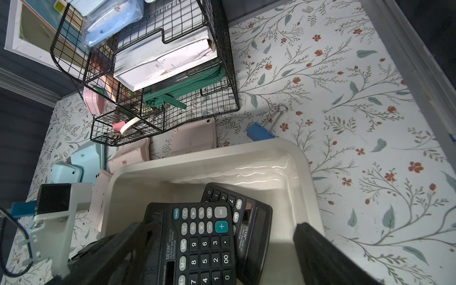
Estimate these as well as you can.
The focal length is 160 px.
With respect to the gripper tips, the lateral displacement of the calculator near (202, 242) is 3 centimeters to the left.
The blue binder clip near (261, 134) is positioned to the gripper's right.
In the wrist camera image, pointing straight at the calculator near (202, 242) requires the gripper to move down.
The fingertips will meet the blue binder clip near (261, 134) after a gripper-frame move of 8 centimeters to the right, 5 centimeters down and 24 centimeters forward.
